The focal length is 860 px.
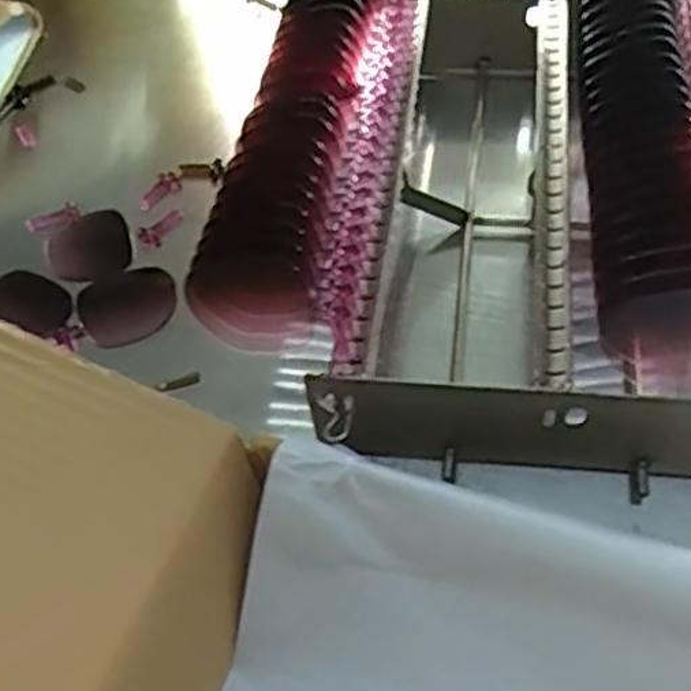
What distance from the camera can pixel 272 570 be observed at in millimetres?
397

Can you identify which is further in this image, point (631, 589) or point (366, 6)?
point (366, 6)

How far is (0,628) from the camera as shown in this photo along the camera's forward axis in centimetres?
33.7

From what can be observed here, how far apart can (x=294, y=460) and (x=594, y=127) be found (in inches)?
8.74

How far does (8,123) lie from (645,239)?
490 millimetres

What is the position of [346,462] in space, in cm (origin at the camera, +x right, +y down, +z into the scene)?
(0.0, 4.9, 36.3)

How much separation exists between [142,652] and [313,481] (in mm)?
94

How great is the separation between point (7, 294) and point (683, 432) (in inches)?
14.52

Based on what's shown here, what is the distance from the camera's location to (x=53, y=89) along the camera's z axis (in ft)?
2.163

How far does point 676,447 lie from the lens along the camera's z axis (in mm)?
374

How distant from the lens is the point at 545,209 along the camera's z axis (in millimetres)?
420

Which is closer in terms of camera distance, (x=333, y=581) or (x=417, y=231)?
(x=333, y=581)

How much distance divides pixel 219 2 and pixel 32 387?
2.180ft

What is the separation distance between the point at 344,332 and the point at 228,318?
0.056m

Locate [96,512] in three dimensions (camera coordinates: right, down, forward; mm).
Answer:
(-100, 67, 354)

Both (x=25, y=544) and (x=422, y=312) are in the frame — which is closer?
(x=25, y=544)

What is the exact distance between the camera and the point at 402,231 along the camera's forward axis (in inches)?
23.25

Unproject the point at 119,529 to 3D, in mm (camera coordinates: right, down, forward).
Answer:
(-90, 73, 353)

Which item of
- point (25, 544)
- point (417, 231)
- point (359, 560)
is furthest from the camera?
point (417, 231)

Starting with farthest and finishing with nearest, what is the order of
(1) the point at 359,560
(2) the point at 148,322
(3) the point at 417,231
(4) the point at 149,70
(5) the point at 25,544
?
(4) the point at 149,70 > (3) the point at 417,231 > (2) the point at 148,322 > (1) the point at 359,560 > (5) the point at 25,544

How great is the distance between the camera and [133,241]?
0.513 m

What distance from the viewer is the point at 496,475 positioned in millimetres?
403

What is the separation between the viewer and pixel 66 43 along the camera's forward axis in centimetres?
73.2
